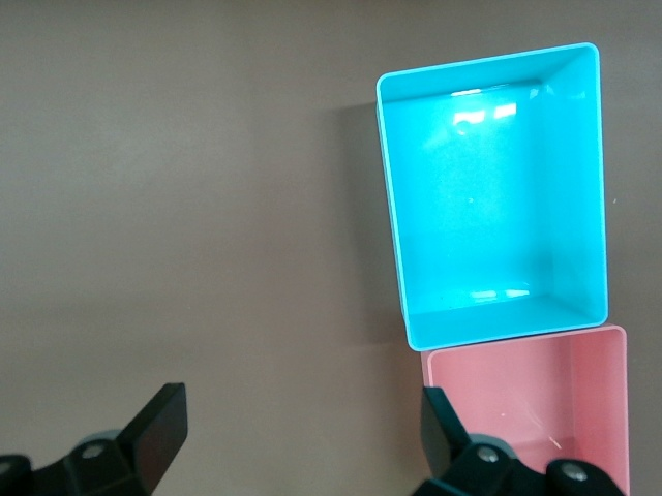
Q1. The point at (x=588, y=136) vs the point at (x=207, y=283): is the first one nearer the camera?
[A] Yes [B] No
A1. A

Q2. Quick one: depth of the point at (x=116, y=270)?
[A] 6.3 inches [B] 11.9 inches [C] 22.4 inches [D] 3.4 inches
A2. C

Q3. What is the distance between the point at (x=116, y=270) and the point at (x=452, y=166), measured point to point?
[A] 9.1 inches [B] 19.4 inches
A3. B

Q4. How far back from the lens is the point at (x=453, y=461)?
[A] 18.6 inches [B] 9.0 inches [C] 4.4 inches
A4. C

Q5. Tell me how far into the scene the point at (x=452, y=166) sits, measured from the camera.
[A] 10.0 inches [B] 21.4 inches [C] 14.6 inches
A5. B

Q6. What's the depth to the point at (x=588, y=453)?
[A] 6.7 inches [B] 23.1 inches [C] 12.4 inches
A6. B

